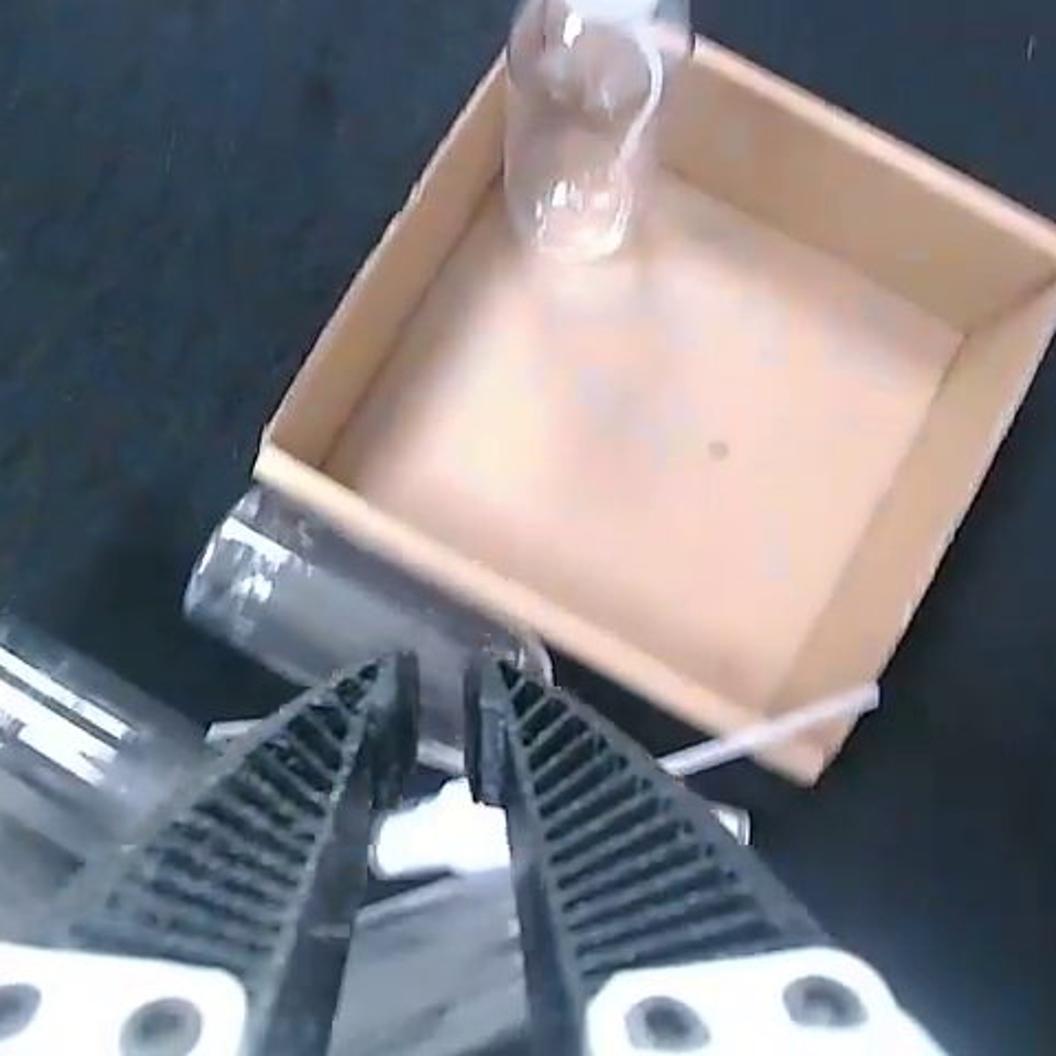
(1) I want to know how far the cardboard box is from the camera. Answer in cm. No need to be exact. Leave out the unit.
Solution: 29
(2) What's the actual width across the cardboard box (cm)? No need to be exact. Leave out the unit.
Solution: 16
